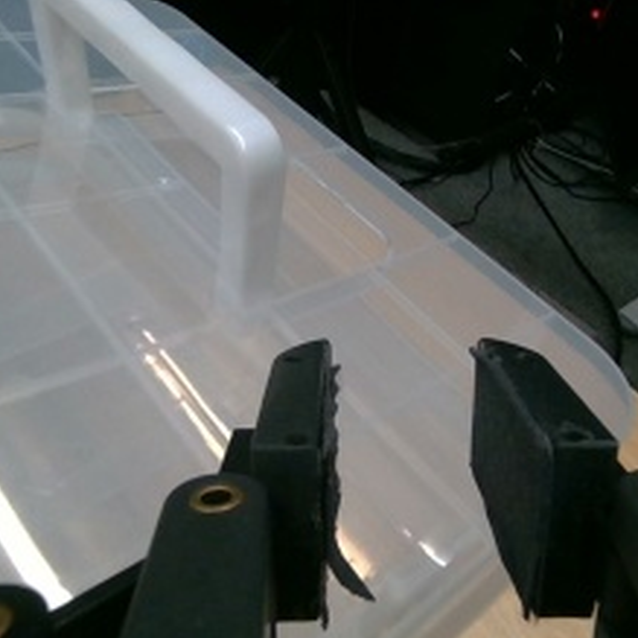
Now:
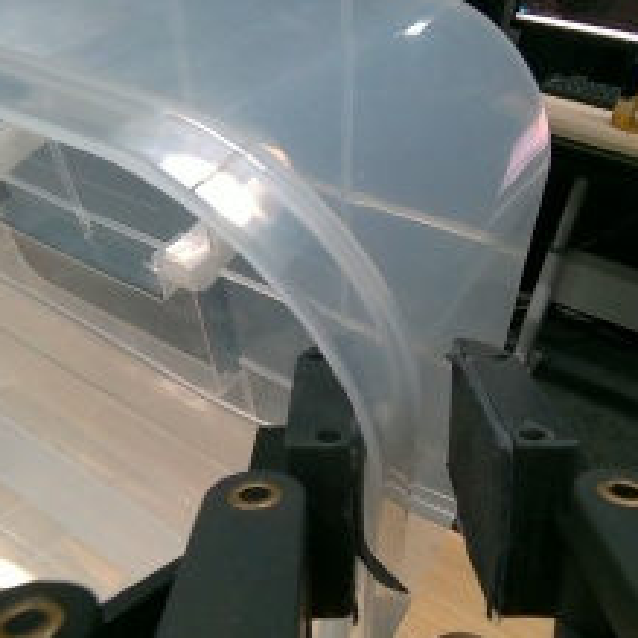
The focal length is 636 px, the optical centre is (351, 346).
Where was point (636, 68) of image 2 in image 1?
out of view
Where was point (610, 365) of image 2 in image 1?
out of view
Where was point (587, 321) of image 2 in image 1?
out of view
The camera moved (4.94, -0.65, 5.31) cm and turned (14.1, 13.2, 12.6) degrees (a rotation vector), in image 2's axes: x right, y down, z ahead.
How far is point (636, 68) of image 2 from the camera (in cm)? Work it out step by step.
In image 1: out of view, so can't triangulate
Depth ≈ 102.3 cm
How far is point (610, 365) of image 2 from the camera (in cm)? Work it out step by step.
In image 1: out of view, so can't triangulate
Depth ≈ 184.0 cm
